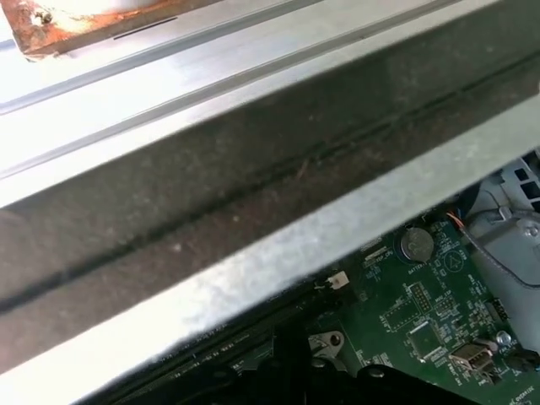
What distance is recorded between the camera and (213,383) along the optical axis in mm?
88

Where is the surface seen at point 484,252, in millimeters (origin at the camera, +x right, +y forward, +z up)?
(114, 175, -24)

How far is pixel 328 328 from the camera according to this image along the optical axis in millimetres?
177

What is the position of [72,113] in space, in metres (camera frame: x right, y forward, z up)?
(-0.123, 0.205, 0.058)

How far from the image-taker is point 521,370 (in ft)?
0.61

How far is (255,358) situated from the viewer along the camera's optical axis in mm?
168

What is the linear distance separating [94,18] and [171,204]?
0.772 feet

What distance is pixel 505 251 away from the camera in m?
0.21

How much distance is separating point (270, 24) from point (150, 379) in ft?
0.76

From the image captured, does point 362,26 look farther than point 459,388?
Yes

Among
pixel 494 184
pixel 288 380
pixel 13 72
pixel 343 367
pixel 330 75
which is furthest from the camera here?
pixel 494 184

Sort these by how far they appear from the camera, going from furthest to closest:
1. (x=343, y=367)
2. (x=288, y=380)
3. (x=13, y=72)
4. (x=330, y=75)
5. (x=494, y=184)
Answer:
(x=494, y=184) → (x=13, y=72) → (x=343, y=367) → (x=288, y=380) → (x=330, y=75)

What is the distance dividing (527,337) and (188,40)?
290 millimetres

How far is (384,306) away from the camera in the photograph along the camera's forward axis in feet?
0.60

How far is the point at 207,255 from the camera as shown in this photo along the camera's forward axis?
0.03 m

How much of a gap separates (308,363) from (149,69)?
20.0cm

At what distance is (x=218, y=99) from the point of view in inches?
8.65

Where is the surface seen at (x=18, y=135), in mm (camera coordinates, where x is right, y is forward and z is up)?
(-152, 198, 43)

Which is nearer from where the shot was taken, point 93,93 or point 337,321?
point 337,321

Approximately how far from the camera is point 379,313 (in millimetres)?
183

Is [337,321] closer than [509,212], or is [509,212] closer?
[337,321]

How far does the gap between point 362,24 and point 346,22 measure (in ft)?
0.04

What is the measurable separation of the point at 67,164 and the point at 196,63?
0.340 ft
